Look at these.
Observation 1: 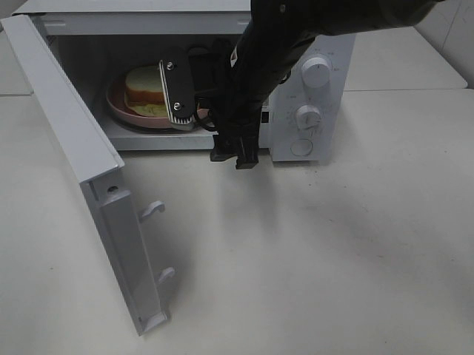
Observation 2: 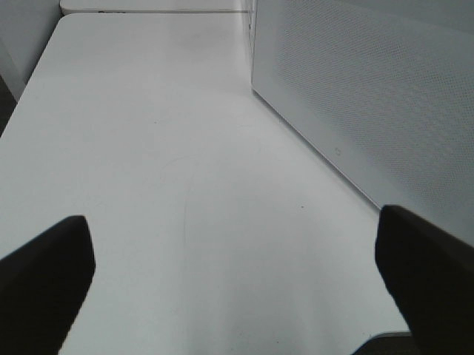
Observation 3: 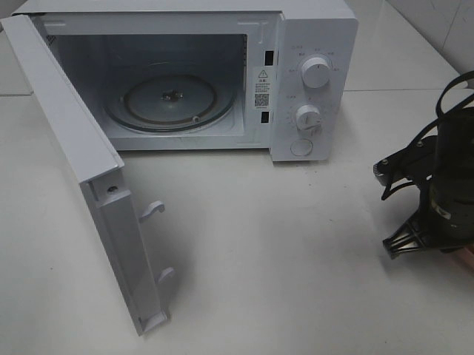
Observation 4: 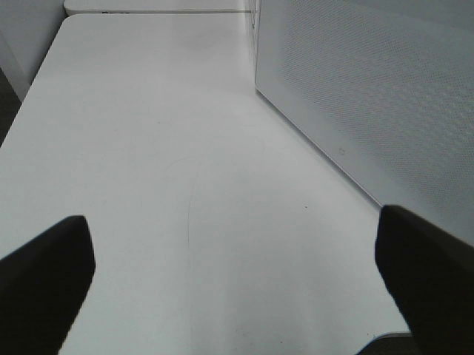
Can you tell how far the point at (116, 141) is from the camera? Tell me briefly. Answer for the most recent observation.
The point at (116, 141) is at a depth of 0.473 m.

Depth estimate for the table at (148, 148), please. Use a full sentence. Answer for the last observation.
The table at (148, 148) appears at a camera distance of 0.464 m.

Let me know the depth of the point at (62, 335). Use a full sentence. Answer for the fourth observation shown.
From where the picture was taken, the point at (62, 335) is about 0.101 m away.

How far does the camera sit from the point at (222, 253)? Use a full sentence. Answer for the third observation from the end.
From the look of it, the point at (222, 253) is 0.369 m from the camera.

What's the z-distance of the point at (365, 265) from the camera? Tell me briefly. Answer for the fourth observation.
The point at (365, 265) is at a depth of 0.365 m.

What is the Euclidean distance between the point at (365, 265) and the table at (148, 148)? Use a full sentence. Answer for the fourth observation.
Going straight from the point at (365, 265) to the table at (148, 148) covers 0.285 m.

